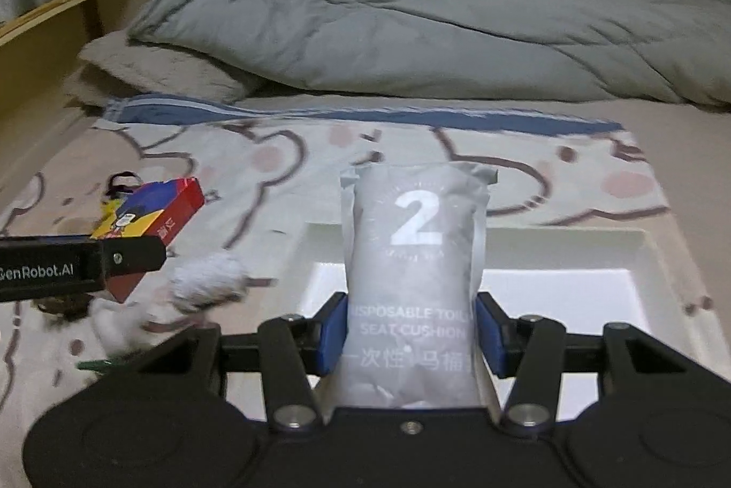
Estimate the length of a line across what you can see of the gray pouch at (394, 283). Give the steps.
Physical size ≈ 4.6 cm
Edge pixels: (347, 280), (476, 289)
Apparent size = √((476 - 347)² + (289 - 280)²) = 129 px
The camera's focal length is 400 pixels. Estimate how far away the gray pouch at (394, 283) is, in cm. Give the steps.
Depth = focal length × physical size / apparent size = 400 × 4.6 / 129 = 14.3 cm
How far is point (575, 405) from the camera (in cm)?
21.7
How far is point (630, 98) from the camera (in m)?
0.658
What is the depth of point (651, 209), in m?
0.386
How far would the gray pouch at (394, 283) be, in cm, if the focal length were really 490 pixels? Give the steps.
Depth = focal length × physical size / apparent size = 490 × 4.6 / 129 = 17.5 cm
